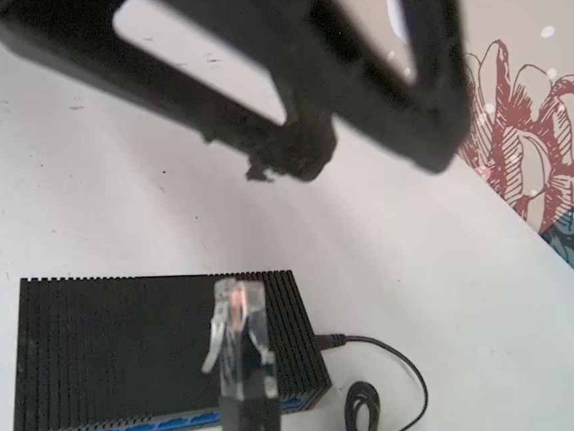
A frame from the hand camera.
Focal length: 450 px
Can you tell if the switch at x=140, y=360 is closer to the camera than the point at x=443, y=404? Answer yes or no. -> Yes.
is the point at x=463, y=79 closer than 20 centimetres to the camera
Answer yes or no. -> Yes.
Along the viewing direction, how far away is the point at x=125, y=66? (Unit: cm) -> 9.3 centimetres.
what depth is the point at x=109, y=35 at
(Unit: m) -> 0.091 metres.
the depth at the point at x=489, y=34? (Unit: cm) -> 50.4 centimetres.
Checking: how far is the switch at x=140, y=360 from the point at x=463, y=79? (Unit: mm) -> 164 millimetres.
